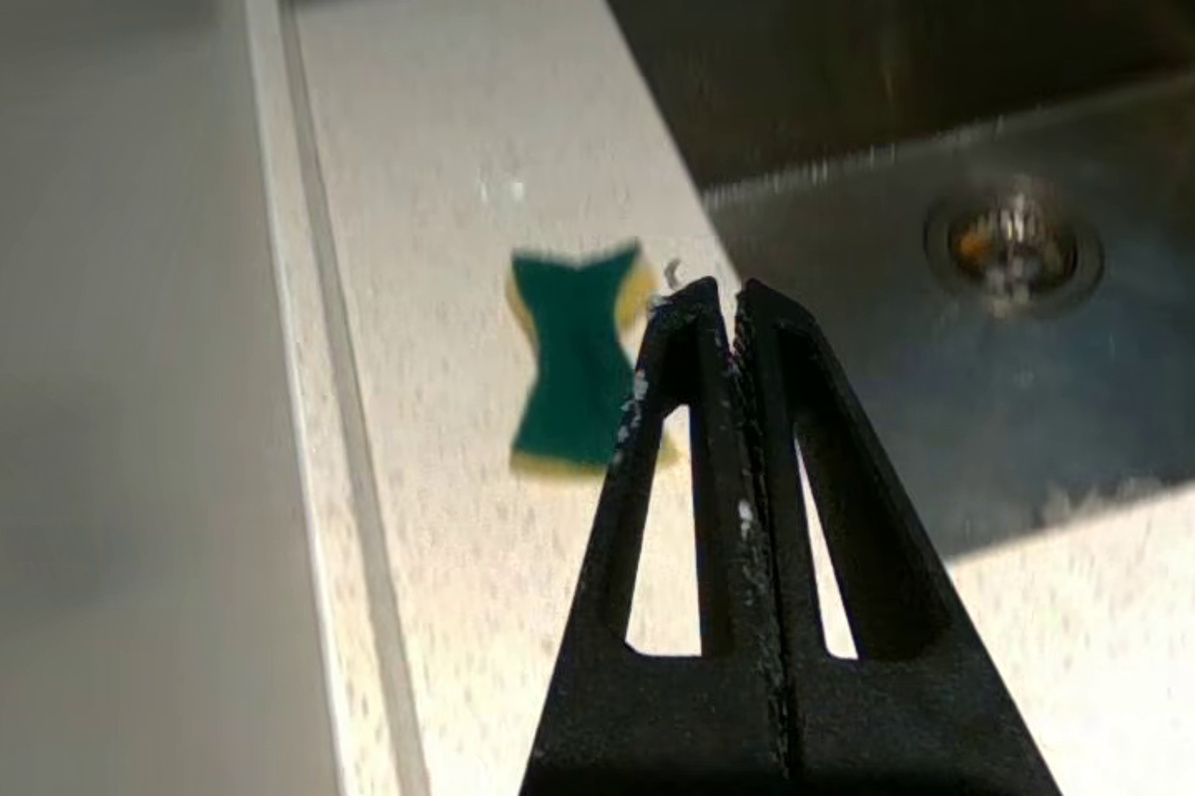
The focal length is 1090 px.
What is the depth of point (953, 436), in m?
0.632
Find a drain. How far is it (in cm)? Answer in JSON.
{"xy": [1008, 245], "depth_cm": 71.1}
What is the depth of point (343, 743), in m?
0.297
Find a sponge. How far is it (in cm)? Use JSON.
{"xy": [572, 299], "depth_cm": 39.1}
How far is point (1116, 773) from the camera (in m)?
0.298
